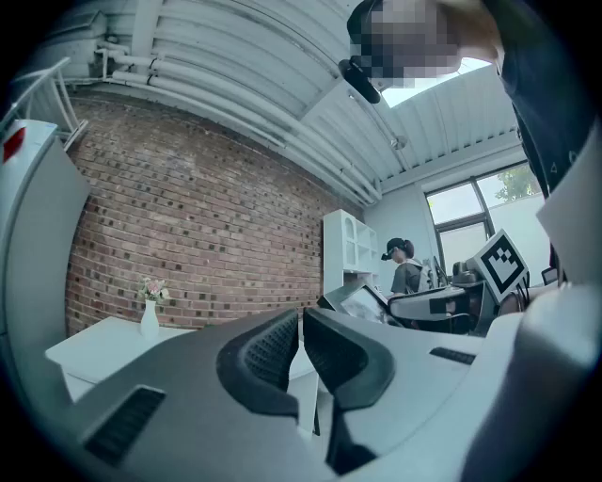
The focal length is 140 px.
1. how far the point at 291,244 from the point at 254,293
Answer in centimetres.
60.6 centimetres
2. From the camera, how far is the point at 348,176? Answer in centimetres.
205.9 centimetres
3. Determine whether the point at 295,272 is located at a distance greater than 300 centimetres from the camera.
no
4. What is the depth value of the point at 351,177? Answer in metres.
2.091 metres
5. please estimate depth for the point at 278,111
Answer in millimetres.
1099 millimetres
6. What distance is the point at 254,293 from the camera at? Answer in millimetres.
1113 millimetres
